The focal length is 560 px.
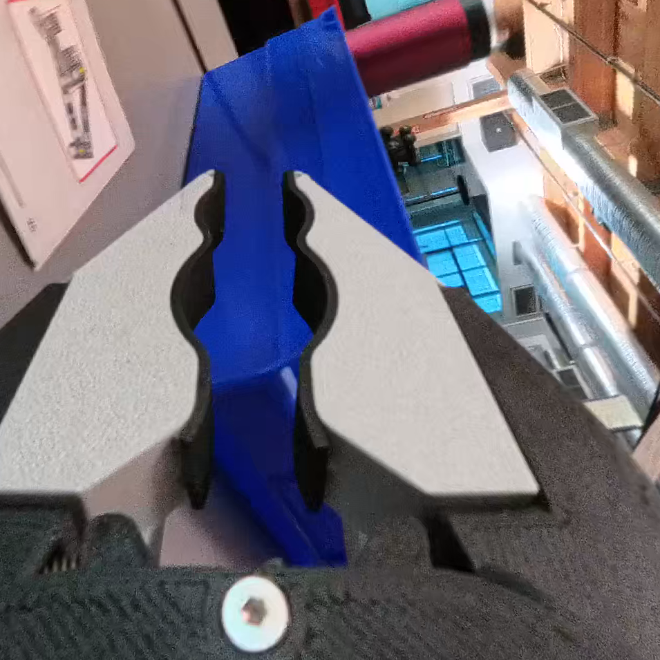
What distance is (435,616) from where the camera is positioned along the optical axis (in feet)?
0.188

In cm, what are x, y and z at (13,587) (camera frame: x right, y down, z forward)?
(-3.0, 2.3, 5.3)

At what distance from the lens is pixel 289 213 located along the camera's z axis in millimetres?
121

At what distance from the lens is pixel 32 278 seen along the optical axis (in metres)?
0.141

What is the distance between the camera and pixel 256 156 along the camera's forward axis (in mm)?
263

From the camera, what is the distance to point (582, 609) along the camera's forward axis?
6.4 cm

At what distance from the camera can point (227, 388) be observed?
0.180 meters

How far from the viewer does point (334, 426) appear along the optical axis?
7.5 centimetres

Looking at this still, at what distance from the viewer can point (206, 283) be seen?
0.107 meters

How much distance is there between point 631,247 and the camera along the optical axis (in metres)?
4.618
